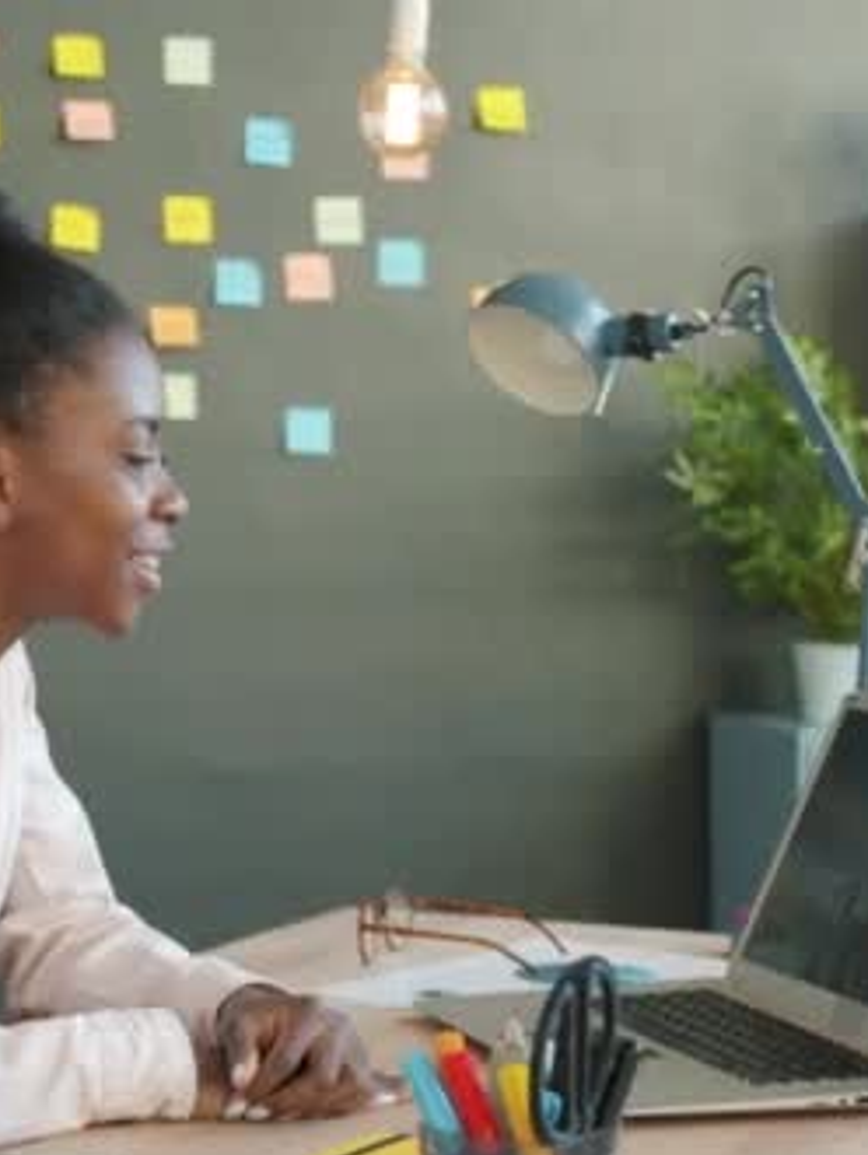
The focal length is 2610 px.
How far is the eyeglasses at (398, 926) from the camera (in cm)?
225.2
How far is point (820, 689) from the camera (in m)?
4.430
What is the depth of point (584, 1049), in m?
1.148
